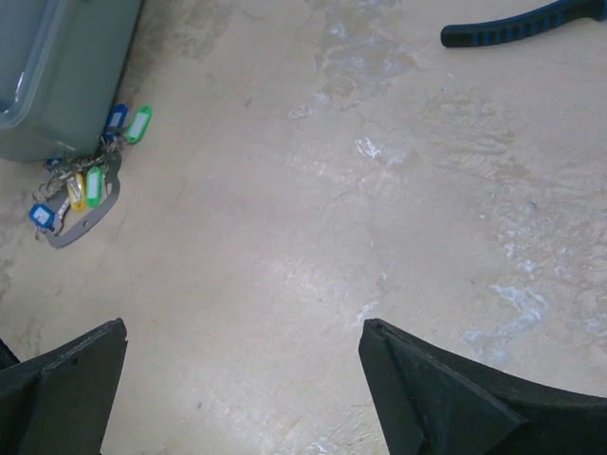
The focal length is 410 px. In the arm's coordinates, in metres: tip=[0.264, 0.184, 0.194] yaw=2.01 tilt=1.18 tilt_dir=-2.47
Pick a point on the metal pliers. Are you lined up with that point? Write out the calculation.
Metal pliers: at (468, 35)
Where the gripper would land if lowered straight down: (368, 365)
Error right in the picture ≈ 0.112 m
Error up in the picture ≈ 0.237 m
Picture right, in the arm's axes = (cos(yaw), sin(yaw)) = (cos(2.01), sin(2.01)) = (-0.425, 0.905)
Picture up, in the arm's axes = (-sin(yaw), cos(yaw)) = (-0.905, -0.425)
Move = error right × picture right + error up × picture up = 0.112 × (-0.425, 0.905) + 0.237 × (-0.905, -0.425) = (-0.262, 0.001) m
Goal = tip + move = (0.264, 0.184) + (-0.262, 0.001) = (0.002, 0.185) m
Distance to move = √((-0.262)² + 0.001²) = 0.262 m
Lined up (within 0.02 m)? 0.262 ≥ 0.02, so no
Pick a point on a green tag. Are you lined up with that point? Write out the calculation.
Green tag: at (135, 132)
Where the gripper would land if lowered straight down: (368, 365)
Error right in the picture ≈ -0.237 m
Error up in the picture ≈ 0.272 m
Picture right, in the arm's axes = (cos(yaw), sin(yaw)) = (cos(2.01), sin(2.01)) = (-0.425, 0.905)
Picture up, in the arm's axes = (-sin(yaw), cos(yaw)) = (-0.905, -0.425)
Move = error right × picture right + error up × picture up = -0.237 × (-0.425, 0.905) + 0.272 × (-0.905, -0.425) = (-0.145, -0.330) m
Goal = tip + move = (0.264, 0.184) + (-0.145, -0.330) = (0.119, -0.146) m
Distance to move = √((-0.145)² + (-0.330)²) = 0.360 m
Lined up (within 0.02 m)? 0.360 ≥ 0.02, so no
